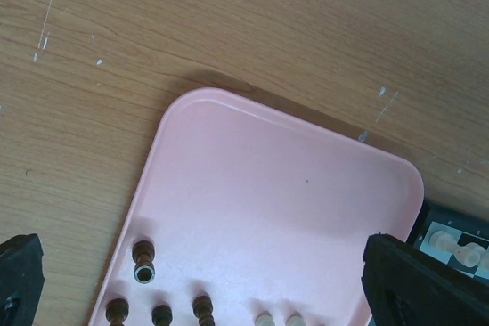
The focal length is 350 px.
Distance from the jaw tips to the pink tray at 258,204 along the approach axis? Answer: 5.7 in
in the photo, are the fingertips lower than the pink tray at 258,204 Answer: Yes
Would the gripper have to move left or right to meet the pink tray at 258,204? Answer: Right
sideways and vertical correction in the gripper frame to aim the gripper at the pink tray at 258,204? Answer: Right: 1.7 in and down: 3.6 in
